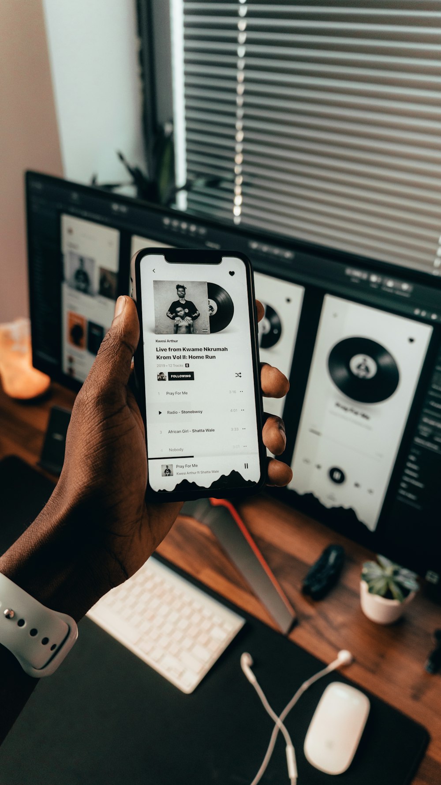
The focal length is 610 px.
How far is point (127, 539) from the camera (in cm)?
62.5
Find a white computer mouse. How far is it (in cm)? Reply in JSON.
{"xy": [336, 728], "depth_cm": 66.0}
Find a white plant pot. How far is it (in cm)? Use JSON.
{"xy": [381, 606], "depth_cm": 76.4}
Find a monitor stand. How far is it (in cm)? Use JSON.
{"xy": [244, 555], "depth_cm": 85.1}
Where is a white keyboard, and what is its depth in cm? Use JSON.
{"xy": [167, 624], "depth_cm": 75.8}
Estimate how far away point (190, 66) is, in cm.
115.5
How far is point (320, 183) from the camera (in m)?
1.08
